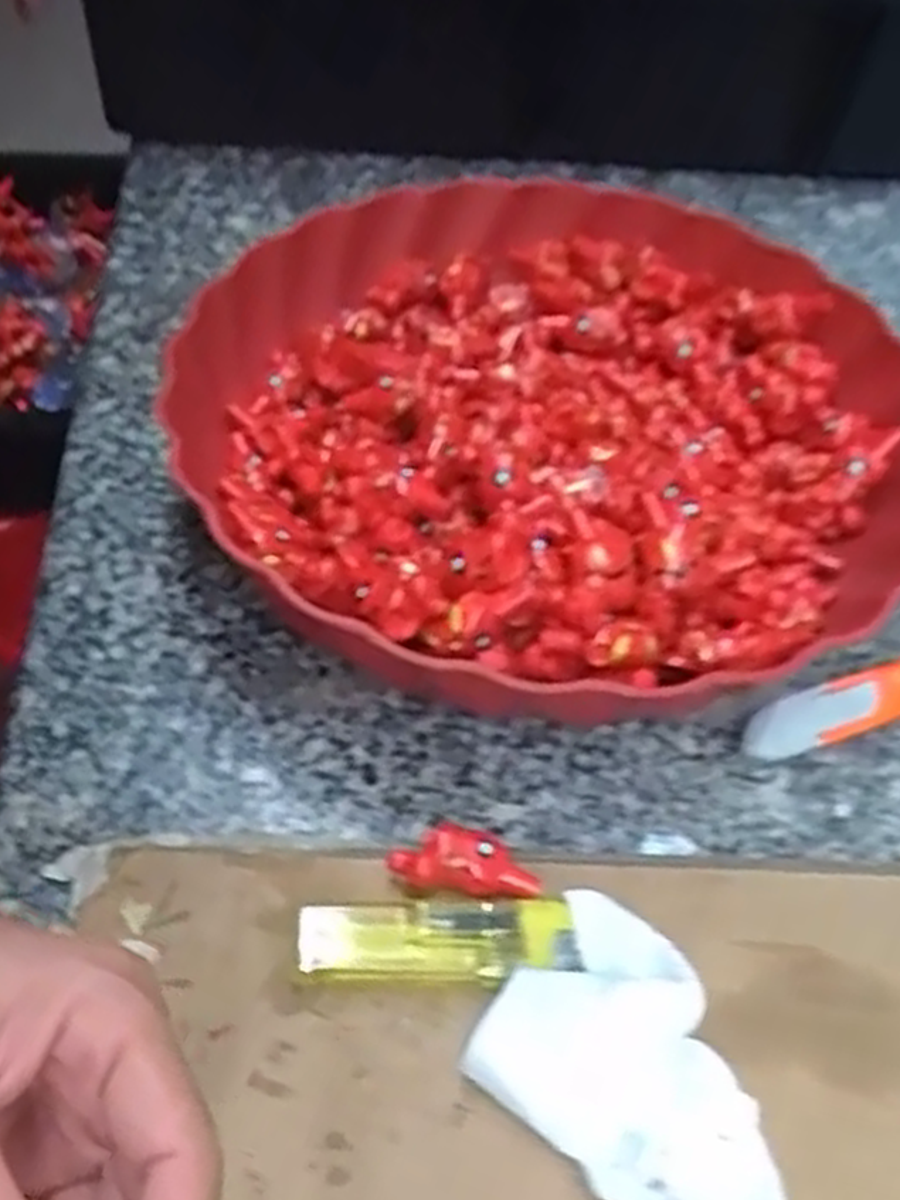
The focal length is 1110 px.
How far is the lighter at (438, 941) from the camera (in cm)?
28.6
